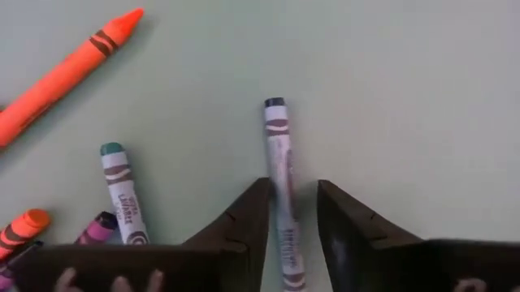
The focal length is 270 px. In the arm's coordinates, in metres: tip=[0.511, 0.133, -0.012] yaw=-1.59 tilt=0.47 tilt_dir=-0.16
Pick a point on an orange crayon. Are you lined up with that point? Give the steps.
Orange crayon: pixel (57, 83)
Going straight down, the gripper lands at: (289, 191)
Error right in the picture ≈ -0.084 m
Error up in the picture ≈ 0.037 m
Picture right, in the arm's axes = (cos(yaw), sin(yaw)) = (cos(-1.59), sin(-1.59)) = (-0.019, -1.000)
Picture up, in the arm's axes = (-sin(yaw), cos(yaw)) = (1.000, -0.019)
Move = error right × picture right + error up × picture up = -0.084 × (-0.019, -1.000) + 0.037 × (1.000, -0.019) = (0.039, 0.083) m
New position = tip + move = (0.511, 0.133) + (0.039, 0.083) = (0.550, 0.216) m
Length of the move = √(0.039² + 0.083²) = 0.092 m
Lined up (within 0.02 m)? 0.092 ≥ 0.02, so no
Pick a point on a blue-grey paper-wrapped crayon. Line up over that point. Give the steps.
Blue-grey paper-wrapped crayon: pixel (116, 165)
Going straight down, the gripper lands at: (289, 191)
Error right in the picture ≈ -0.062 m
Error up in the picture ≈ 0.009 m
Picture right, in the arm's axes = (cos(yaw), sin(yaw)) = (cos(-1.59), sin(-1.59)) = (-0.019, -1.000)
Picture up, in the arm's axes = (-sin(yaw), cos(yaw)) = (1.000, -0.019)
Move = error right × picture right + error up × picture up = -0.062 × (-0.019, -1.000) + 0.009 × (1.000, -0.019) = (0.010, 0.062) m
New position = tip + move = (0.511, 0.133) + (0.010, 0.062) = (0.521, 0.195) m
Length of the move = √(0.010² + 0.062²) = 0.063 m
Lined up to begin with (within 0.02 m)? 0.063 ≥ 0.02, so no
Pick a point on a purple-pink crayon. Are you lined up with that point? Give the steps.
Purple-pink crayon: pixel (96, 234)
Going straight down, the gripper lands at: (289, 191)
Error right in the picture ≈ -0.069 m
Error up in the picture ≈ -0.014 m
Picture right, in the arm's axes = (cos(yaw), sin(yaw)) = (cos(-1.59), sin(-1.59)) = (-0.019, -1.000)
Picture up, in the arm's axes = (-sin(yaw), cos(yaw)) = (1.000, -0.019)
Move = error right × picture right + error up × picture up = -0.069 × (-0.019, -1.000) + (-0.014) × (1.000, -0.019) = (-0.013, 0.069) m
New position = tip + move = (0.511, 0.133) + (-0.013, 0.069) = (0.498, 0.202) m
Length of the move = √((-0.013)² + 0.069²) = 0.070 m
Lined up (within 0.02 m)? 0.070 ≥ 0.02, so no
